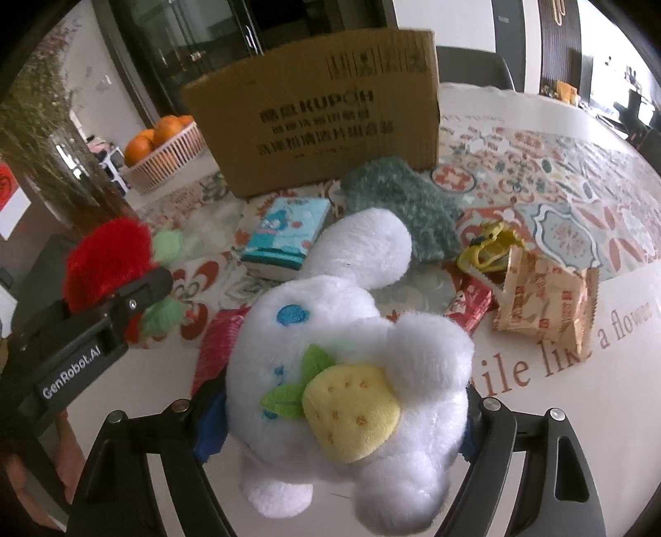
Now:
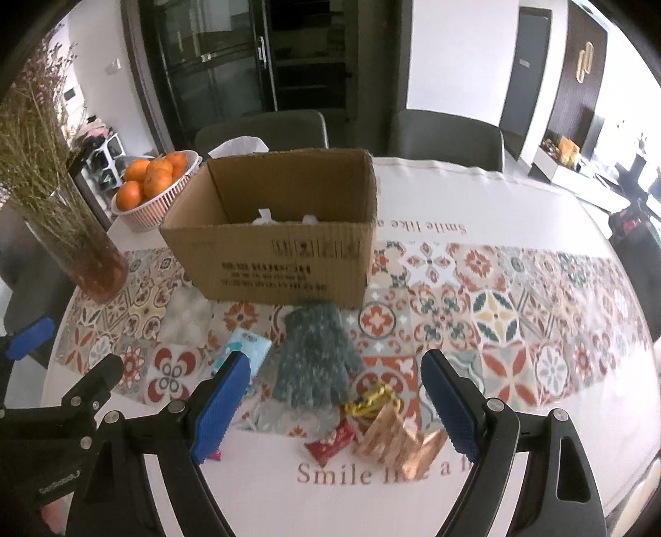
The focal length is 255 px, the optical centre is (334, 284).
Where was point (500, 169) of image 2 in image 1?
[512, 88]
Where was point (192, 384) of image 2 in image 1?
[212, 297]
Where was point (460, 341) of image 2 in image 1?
[548, 194]
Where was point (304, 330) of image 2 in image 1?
[371, 182]
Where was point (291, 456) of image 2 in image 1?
hidden
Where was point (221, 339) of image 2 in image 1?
[254, 233]
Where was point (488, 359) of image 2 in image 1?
[582, 212]
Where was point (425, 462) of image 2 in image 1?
[588, 323]
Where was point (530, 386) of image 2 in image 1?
[630, 242]
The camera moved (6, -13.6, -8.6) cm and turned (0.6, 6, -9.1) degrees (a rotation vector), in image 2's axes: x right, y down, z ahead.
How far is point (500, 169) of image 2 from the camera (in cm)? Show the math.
Match in image 1: (512, 88)
Lens distortion: too large to triangulate
Estimated depth ≈ 60.3 cm
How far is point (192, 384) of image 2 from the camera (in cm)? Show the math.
Match in image 1: (212, 297)
Lens distortion: too large to triangulate
Estimated depth ≈ 27.9 cm
